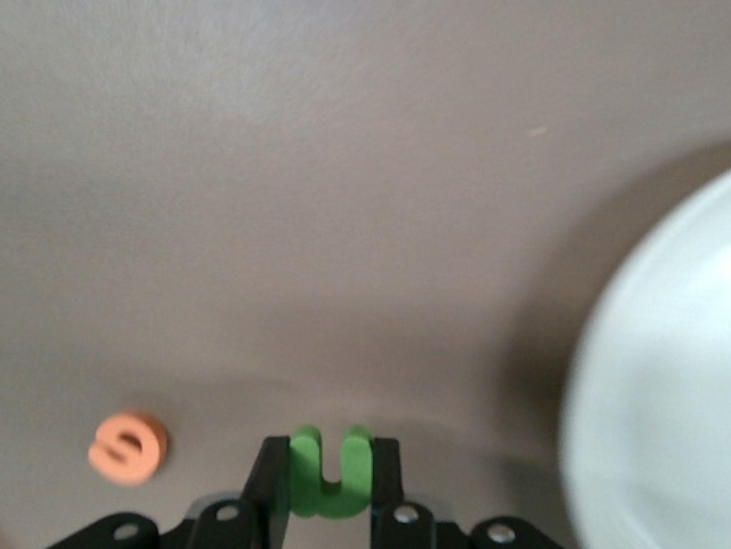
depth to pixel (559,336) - 20.2 cm
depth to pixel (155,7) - 19.3 cm
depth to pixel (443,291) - 20.2 cm
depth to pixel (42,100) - 19.8 cm
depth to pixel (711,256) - 18.5 cm
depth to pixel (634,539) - 20.0 cm
